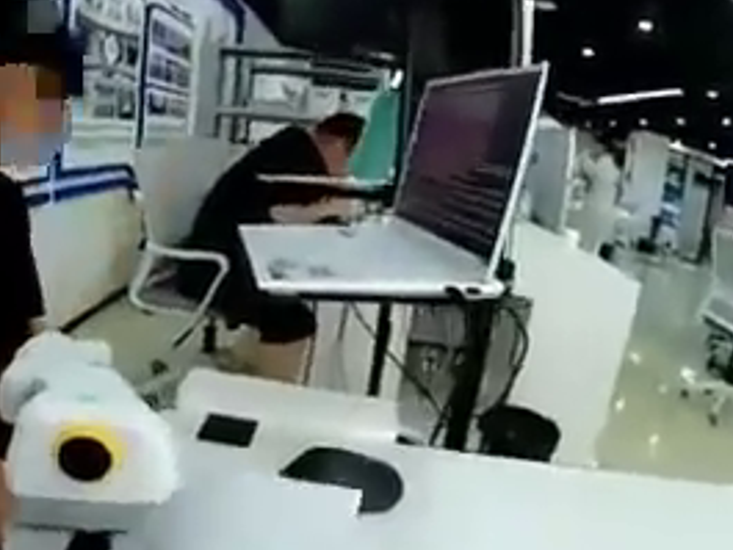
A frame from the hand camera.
When point (667, 540) and the laptop screen at (468, 158) are compared by distance to the camera, the closer is point (667, 540).
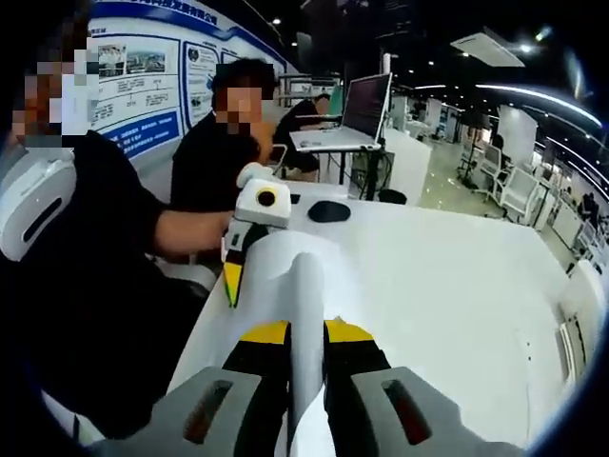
When point (191, 84) and the white table at (457, 276) are compared by distance to the camera, the closer is the white table at (457, 276).
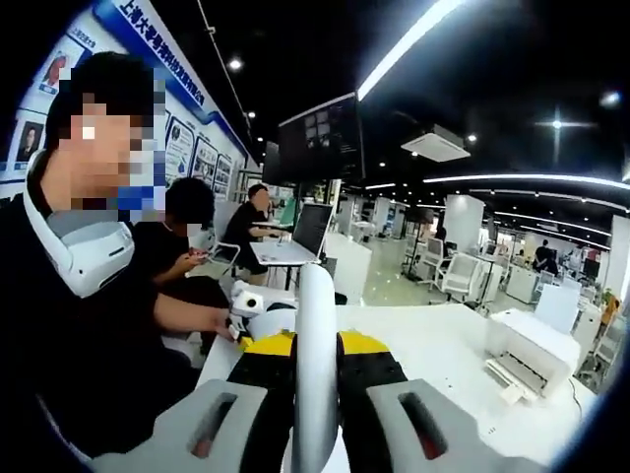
When the bench at (433, 345) and the laptop at (295, 236) are compared by distance to the camera, the closer is the bench.
